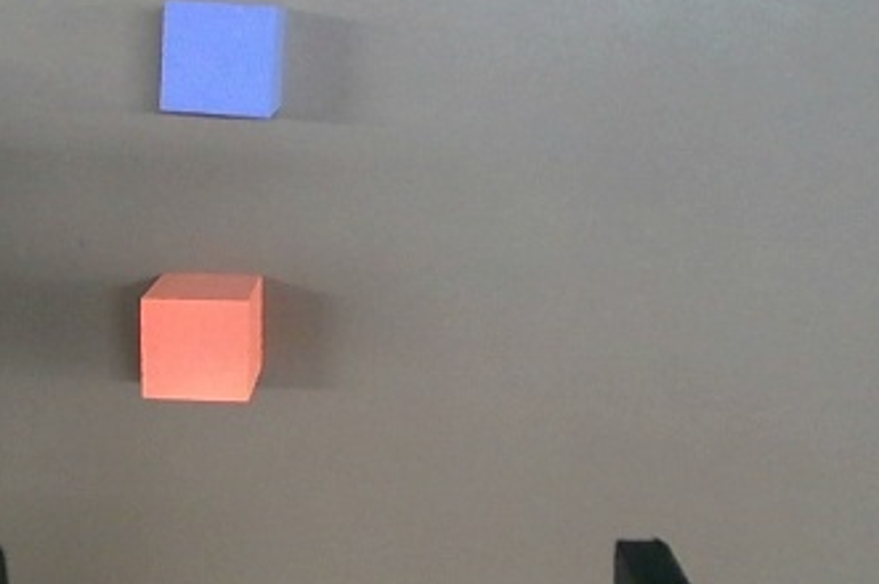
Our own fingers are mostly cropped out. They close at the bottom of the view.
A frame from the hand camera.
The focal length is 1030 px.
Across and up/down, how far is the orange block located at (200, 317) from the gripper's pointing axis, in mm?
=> Move the gripper 87 mm to the left and 61 mm down.
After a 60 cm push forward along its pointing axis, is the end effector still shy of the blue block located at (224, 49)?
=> no
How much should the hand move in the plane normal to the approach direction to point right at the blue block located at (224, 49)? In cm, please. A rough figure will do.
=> Aligning the claw with the blue block located at (224, 49) in gripper coordinates takes 7 cm to the left and 9 cm up.
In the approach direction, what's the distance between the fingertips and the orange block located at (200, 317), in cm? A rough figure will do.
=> Approx. 41 cm.
